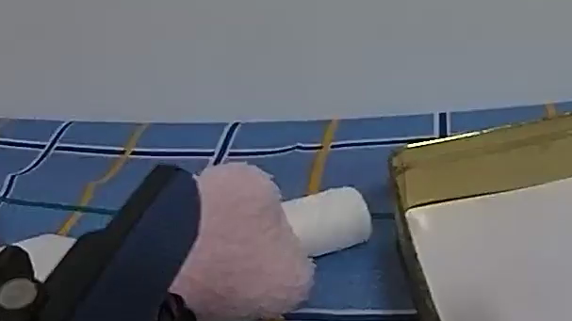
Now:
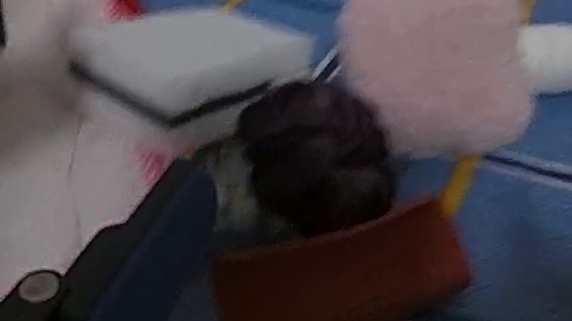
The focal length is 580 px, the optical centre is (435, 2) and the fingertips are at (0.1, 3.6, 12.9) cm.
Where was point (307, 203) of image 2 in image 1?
out of view
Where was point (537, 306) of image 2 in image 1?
out of view
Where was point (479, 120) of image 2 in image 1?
[262, 291]
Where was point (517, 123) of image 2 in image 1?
[300, 285]
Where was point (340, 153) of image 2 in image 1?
out of view
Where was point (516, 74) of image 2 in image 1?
[286, 246]
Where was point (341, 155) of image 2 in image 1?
out of view
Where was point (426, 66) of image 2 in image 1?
[208, 257]
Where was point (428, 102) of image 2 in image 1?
[218, 285]
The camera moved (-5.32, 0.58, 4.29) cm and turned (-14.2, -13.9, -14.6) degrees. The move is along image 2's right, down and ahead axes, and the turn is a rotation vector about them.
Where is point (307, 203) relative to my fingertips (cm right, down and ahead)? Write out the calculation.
In image 1: out of view, so can't triangulate
Depth ≈ 16.1 cm
Right of the camera ≈ -3.8 cm
Down from the camera ≈ 5.9 cm
From the fingertips = (right, down, depth) − fingertips = (-3.8, 5.9, 16.1) − (0.1, 3.6, 12.9) = (-3.9, 2.3, 3.2) cm
If I closed now, would that point be between the fingertips? no
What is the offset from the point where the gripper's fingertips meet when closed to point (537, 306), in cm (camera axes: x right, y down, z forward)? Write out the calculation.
In image 1: out of view, so can't triangulate
Depth ≈ 16.6 cm
Right of the camera ≈ 3.3 cm
Down from the camera ≈ 9.8 cm
From the fingertips = (right, down, depth) − fingertips = (3.3, 9.8, 16.6) − (0.1, 3.6, 12.9) = (3.2, 6.2, 3.7) cm
If I closed now, would that point be between the fingertips? no
